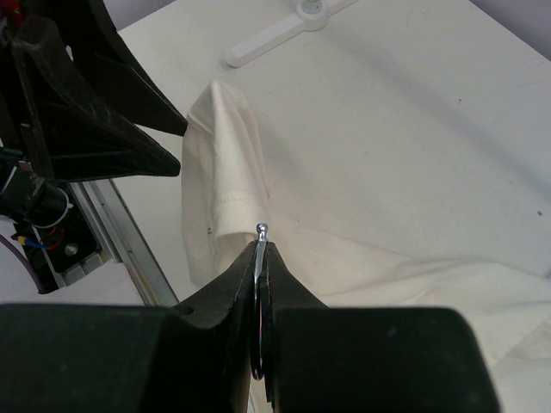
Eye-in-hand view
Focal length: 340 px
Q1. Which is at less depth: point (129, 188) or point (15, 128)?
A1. point (15, 128)

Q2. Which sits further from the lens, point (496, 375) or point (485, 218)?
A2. point (485, 218)

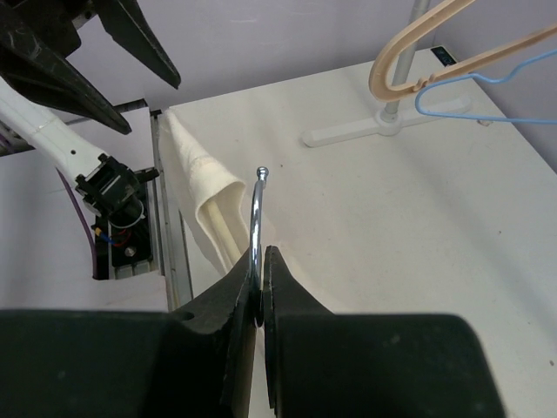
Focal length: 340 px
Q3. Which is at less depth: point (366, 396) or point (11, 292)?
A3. point (366, 396)

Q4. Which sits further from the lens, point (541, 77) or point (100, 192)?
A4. point (541, 77)

